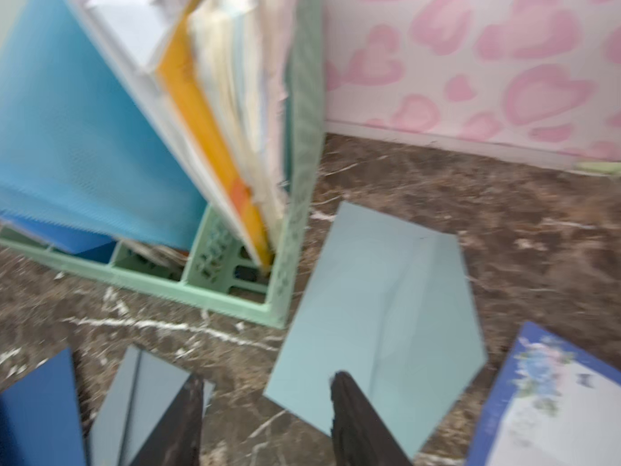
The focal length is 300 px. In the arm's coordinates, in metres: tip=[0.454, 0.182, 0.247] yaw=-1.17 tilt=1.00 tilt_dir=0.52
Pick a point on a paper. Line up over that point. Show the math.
Paper: at (387, 323)
Where the gripper would land: (309, 402)
Gap right in the image ~ 0.083 m
Gap up in the image ~ 0.066 m
Image right, in the arm's axes = (cos(yaw), sin(yaw)) = (cos(-1.17), sin(-1.17)) = (0.390, -0.921)
Image up, in the arm's axes = (-sin(yaw), cos(yaw)) = (0.921, 0.390)
Move = gap right * image right + gap up * image up = 0.083 * (0.390, -0.921) + 0.066 * (0.921, 0.390) = (0.093, -0.051) m
Target = tip + move = (0.454, 0.182) + (0.093, -0.051) = (0.547, 0.131) m
Distance to move = sqrt(0.093**2 + (-0.051)**2) = 0.106 m
Lined up before moving (within 0.02 m)? 0.106 >= 0.02, so no
